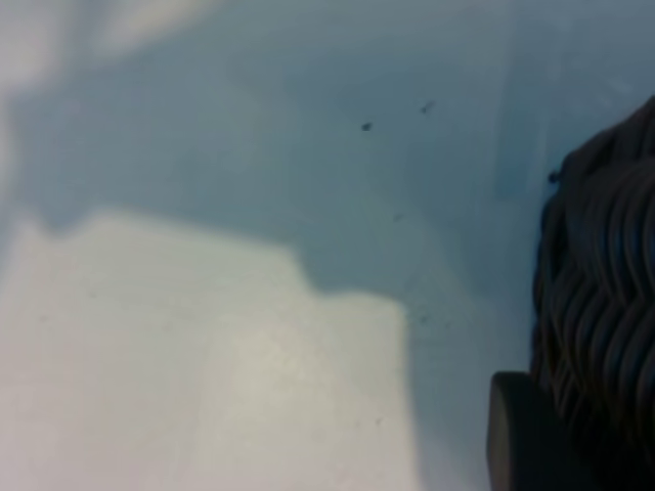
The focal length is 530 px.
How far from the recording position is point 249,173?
0.377ft

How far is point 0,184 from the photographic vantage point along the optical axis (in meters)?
0.108

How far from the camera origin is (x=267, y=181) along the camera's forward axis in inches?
4.57

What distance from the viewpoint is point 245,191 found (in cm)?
11.6
